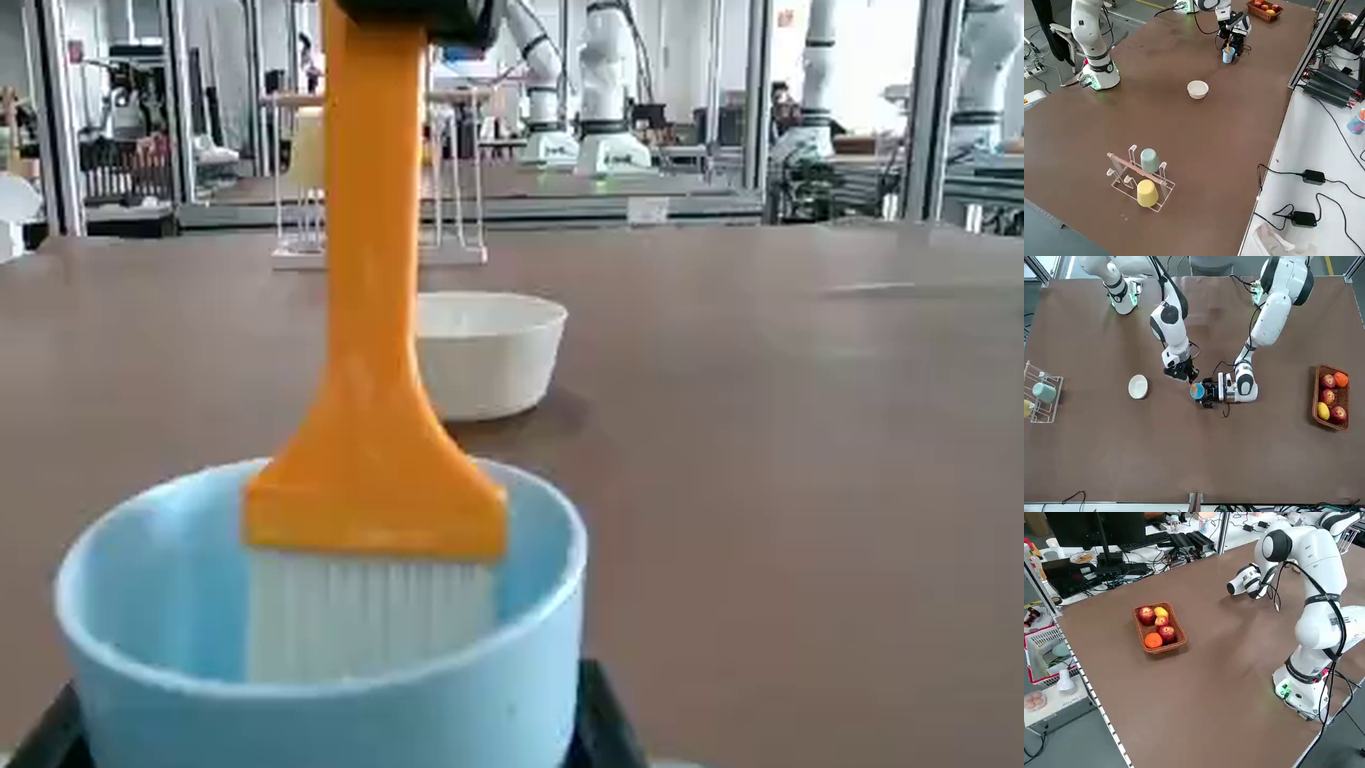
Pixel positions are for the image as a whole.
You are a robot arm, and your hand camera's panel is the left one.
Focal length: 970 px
> Tell me how to nudge the arm so it's aiming right at the brush located at (367, 394). Report lengths in centimetres. Round it. Tell me briefly.
0 centimetres to the right and 5 centimetres up should do it.
> How far from the tips of my gripper is the blue cup located at (322, 754) in centimetres? Round it. Tell me briefly.
It's 6 centimetres.
